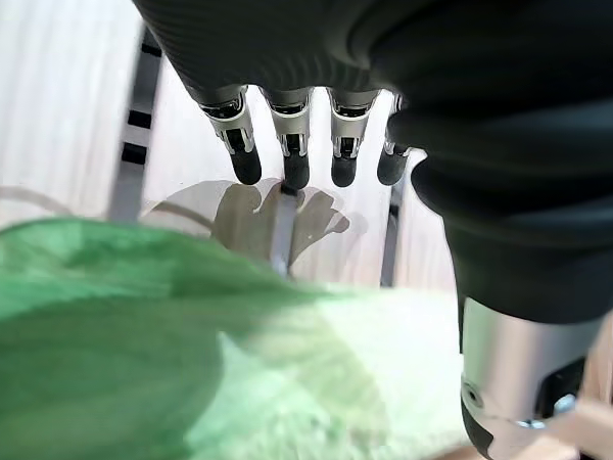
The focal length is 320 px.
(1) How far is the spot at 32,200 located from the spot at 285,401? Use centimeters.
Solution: 11.6
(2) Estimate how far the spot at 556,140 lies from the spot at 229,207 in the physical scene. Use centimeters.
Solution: 12.0
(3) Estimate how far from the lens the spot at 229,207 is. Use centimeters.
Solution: 14.1
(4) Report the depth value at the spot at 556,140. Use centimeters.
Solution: 4.1
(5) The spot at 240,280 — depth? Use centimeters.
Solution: 13.1
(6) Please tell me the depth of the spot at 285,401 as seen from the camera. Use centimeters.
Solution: 13.0
